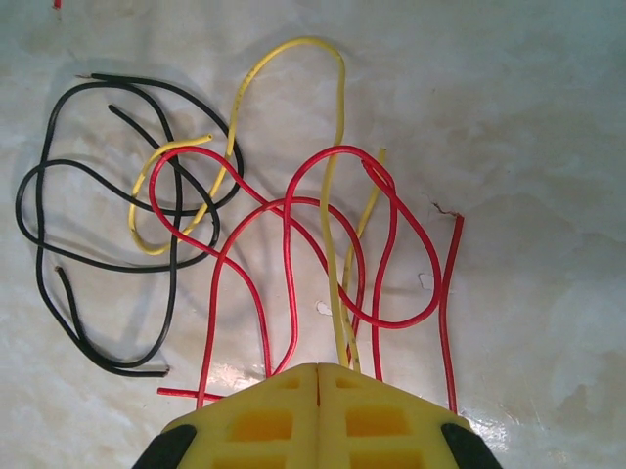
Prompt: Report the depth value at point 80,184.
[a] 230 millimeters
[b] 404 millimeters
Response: [a] 230 millimeters

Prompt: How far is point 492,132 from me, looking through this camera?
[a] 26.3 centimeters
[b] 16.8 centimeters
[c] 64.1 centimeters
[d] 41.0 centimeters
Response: [b] 16.8 centimeters

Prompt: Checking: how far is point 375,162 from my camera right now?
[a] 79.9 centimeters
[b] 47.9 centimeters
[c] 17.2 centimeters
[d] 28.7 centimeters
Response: [c] 17.2 centimeters

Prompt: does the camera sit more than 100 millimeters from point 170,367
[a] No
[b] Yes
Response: [b] Yes

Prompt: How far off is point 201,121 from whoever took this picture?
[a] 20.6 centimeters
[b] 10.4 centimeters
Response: [a] 20.6 centimeters

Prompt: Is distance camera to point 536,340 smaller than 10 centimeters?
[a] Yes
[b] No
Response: [b] No

